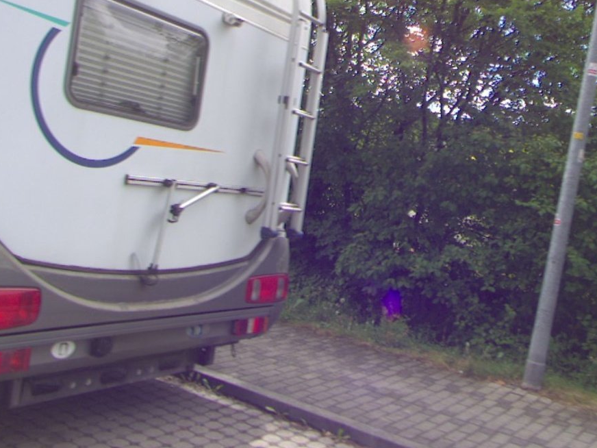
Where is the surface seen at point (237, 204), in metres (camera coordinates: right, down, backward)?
(-0.35, -0.11, -4.05)

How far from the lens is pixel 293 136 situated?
4341 mm

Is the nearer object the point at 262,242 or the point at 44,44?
the point at 44,44

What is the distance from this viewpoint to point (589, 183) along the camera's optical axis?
667 cm

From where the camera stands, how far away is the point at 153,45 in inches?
135

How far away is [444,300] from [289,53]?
426cm

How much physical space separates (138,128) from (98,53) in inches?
15.3

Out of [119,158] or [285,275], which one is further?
[285,275]

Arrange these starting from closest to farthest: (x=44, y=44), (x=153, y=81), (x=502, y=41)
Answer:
(x=44, y=44), (x=153, y=81), (x=502, y=41)

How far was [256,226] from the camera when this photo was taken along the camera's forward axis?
421 cm

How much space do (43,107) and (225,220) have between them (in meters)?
1.28

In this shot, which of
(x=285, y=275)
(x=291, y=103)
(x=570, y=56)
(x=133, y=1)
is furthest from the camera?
(x=570, y=56)

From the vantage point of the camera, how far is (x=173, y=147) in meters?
3.57

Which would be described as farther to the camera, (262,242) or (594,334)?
(594,334)

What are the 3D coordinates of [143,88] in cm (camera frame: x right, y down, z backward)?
(-76, -65, -344)

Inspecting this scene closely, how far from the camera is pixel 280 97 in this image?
165 inches

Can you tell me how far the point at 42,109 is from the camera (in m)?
2.98

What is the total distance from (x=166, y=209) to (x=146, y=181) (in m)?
0.20

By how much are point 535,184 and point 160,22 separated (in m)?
4.53

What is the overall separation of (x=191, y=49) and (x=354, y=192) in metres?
5.44

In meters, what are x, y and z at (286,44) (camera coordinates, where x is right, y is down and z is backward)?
(-0.07, -1.07, -4.18)

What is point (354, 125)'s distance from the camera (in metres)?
9.32

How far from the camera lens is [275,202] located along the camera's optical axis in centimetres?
407
